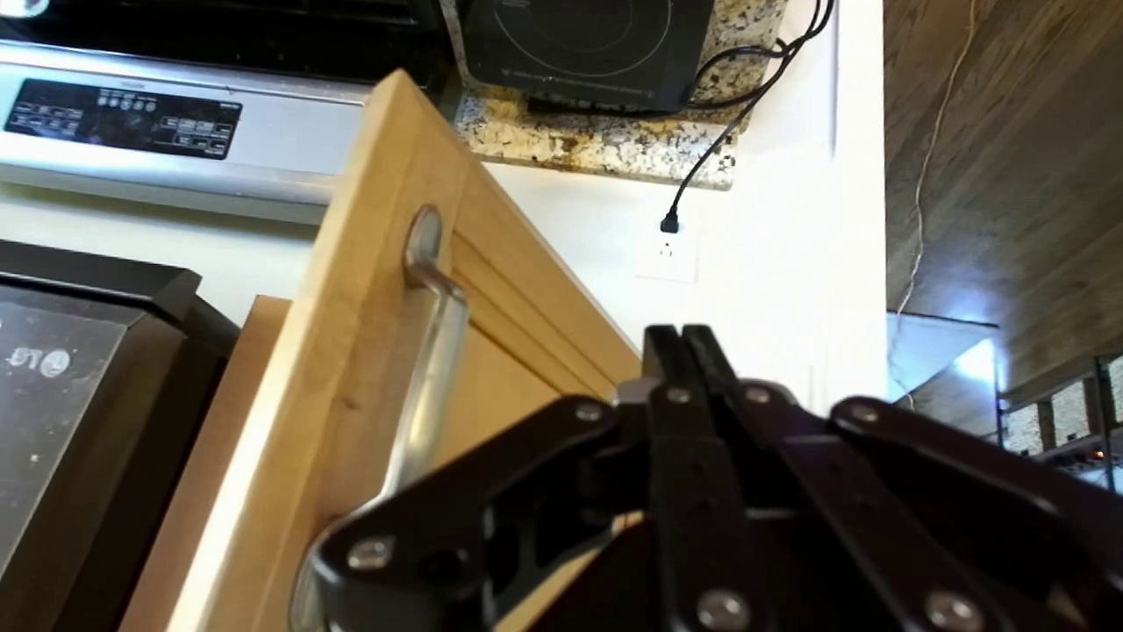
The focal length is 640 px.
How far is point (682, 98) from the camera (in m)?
0.833
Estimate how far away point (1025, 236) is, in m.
2.588
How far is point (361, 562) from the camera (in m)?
0.084
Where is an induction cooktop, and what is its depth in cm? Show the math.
Position in the image: (602, 51)
Edges: (466, 55), (699, 55)
Apparent size = 699 - 466 = 233 px
Physical size ~ 29.1 cm
Depth = focal length * physical size / apparent size = 640 * 29.1 / 233 = 79.9 cm
